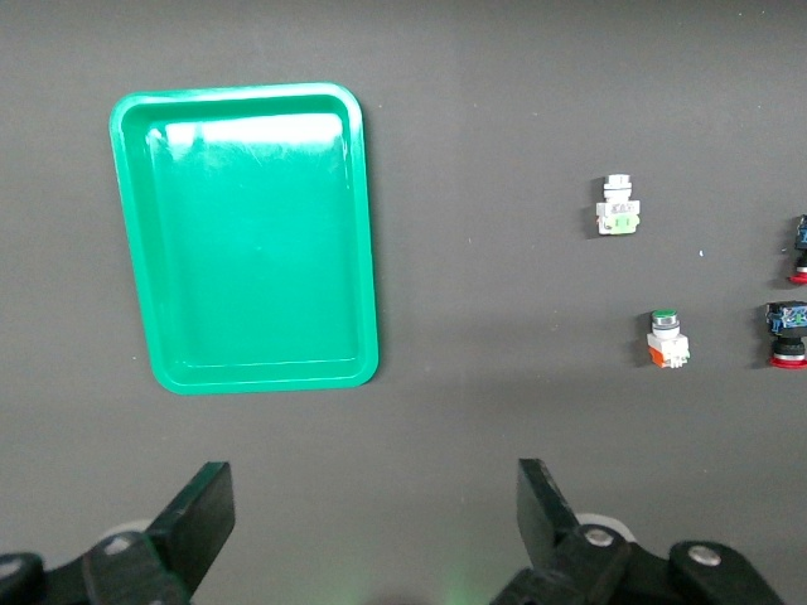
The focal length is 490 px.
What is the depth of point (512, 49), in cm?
51.3
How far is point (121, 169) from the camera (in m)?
0.515
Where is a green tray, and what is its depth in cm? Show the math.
Location: (242, 182)
Edge pixels: (234, 88), (253, 391)
Span in pixels = √((253 - 234)² + (391 - 88)²) = 304 px
True span ≈ 33.3 cm
Distance from the camera = focal length × true span / span in pixels = 490 × 33.3 / 304 = 53.7 cm
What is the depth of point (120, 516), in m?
0.645
